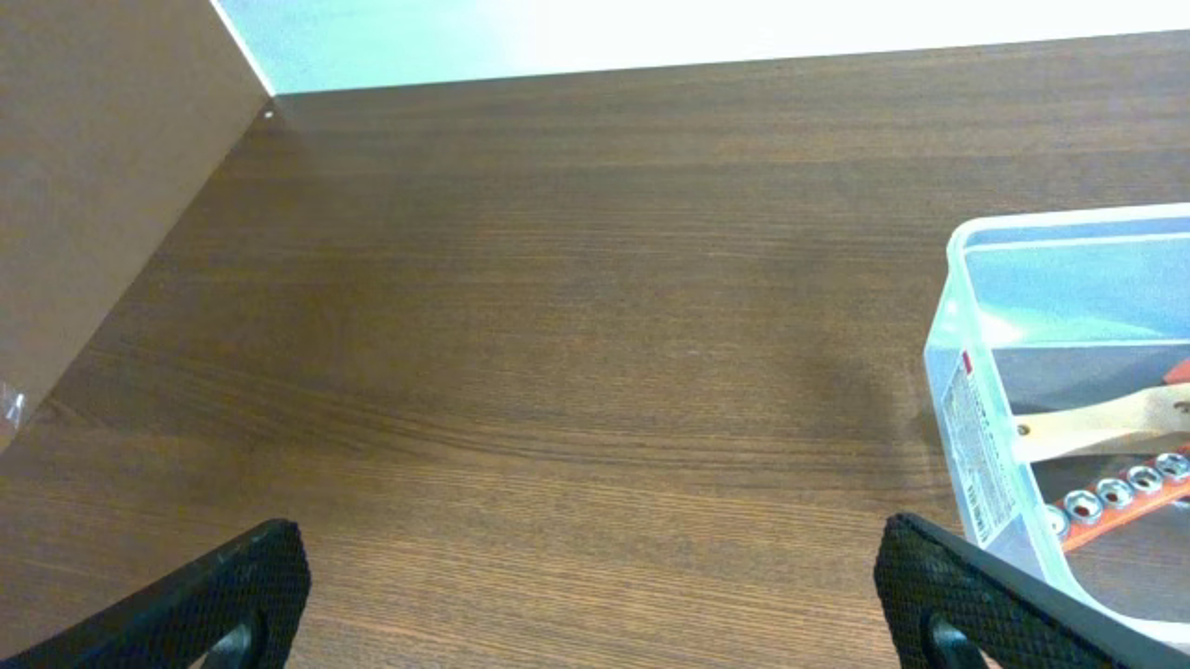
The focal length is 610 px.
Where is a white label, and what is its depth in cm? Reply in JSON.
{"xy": [980, 471], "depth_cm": 27.0}
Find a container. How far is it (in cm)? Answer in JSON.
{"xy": [1060, 333], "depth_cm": 34.8}
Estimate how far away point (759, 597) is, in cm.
30.7
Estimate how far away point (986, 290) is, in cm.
32.2
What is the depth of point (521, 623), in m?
0.320
